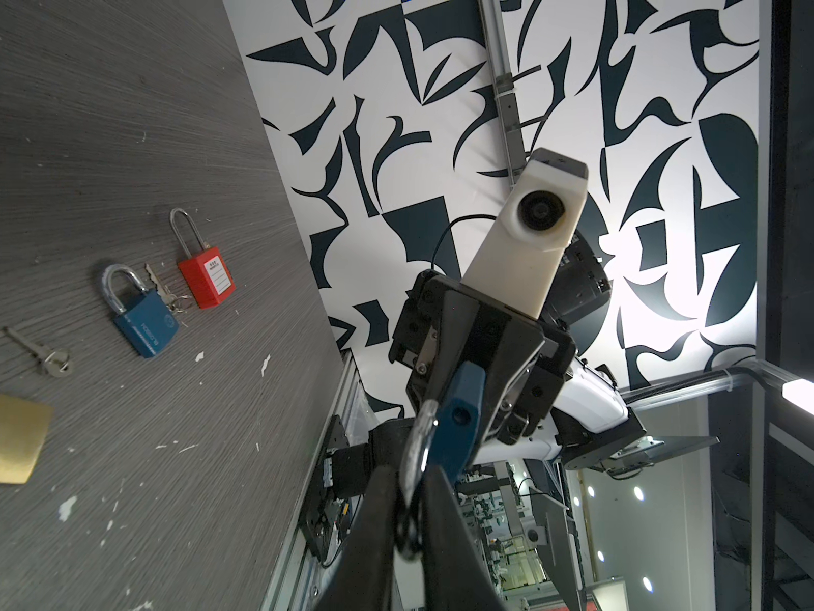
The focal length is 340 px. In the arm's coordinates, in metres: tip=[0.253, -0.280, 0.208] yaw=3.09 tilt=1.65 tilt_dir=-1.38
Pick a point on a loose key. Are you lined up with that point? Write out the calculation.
Loose key: at (42, 352)
Where the gripper would land if it went straight down: left of the picture
Error right in the picture ≈ -0.059 m, ignoring height (the point only appears right of the landing spot because of the viewpoint)
Error up in the picture ≈ 0.099 m
Picture right, in the arm's axes = (cos(yaw), sin(yaw)) = (cos(3.09), sin(3.09)) = (-0.999, 0.052)
Picture up, in the arm's axes = (-sin(yaw), cos(yaw)) = (-0.052, -0.999)
Move = error right · picture right + error up · picture up = -0.059 · (-0.999, 0.052) + 0.099 · (-0.052, -0.999) = (0.054, -0.102) m
New position = tip + move = (0.253, -0.280) + (0.054, -0.102) = (0.307, -0.382) m
Length of the move = √(0.054² + (-0.102)²) = 0.115 m
Lined up (within 0.02 m)? 0.115 ≥ 0.02, so no
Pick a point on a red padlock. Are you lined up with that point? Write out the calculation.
Red padlock: at (205, 278)
Where the gripper would land if it went straight down: left of the picture
Error right in the picture ≈ -0.069 m, ignoring height (the point only appears right of the landing spot because of the viewpoint)
Error up in the picture ≈ 0.230 m
Picture right, in the arm's axes = (cos(yaw), sin(yaw)) = (cos(3.09), sin(3.09)) = (-0.999, 0.052)
Picture up, in the arm's axes = (-sin(yaw), cos(yaw)) = (-0.052, -0.999)
Move = error right · picture right + error up · picture up = -0.069 · (-0.999, 0.052) + 0.230 · (-0.052, -0.999) = (0.057, -0.233) m
New position = tip + move = (0.253, -0.280) + (0.057, -0.233) = (0.310, -0.513) m
Length of the move = √(0.057² + (-0.233)²) = 0.240 m
Lined up (within 0.02 m)? 0.240 ≥ 0.02, so no
